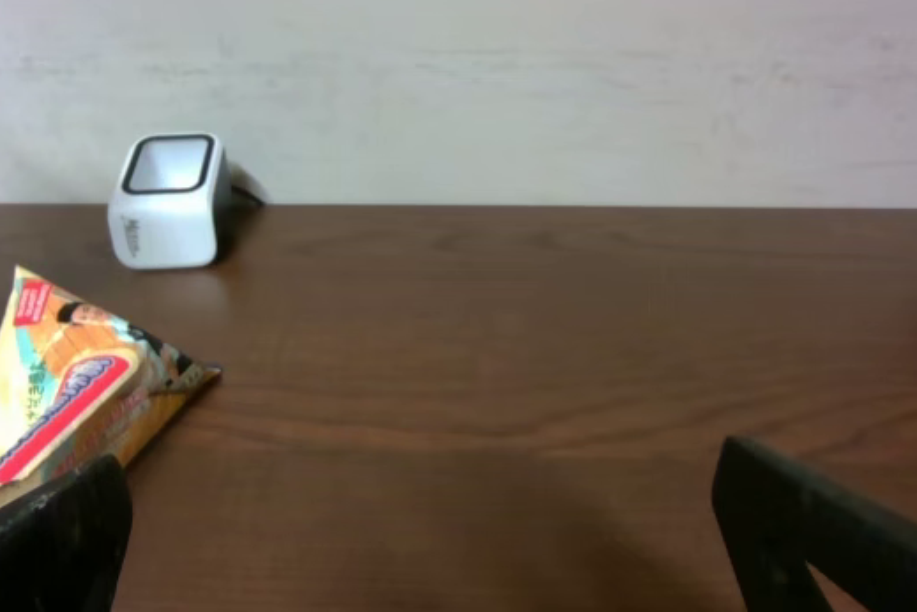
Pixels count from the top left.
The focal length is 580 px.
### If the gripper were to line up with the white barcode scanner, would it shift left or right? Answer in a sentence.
I'm going with left.

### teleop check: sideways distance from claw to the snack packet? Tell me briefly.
Close to 0.164 meters left.

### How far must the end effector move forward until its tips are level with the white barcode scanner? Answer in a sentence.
It's 0.380 meters.

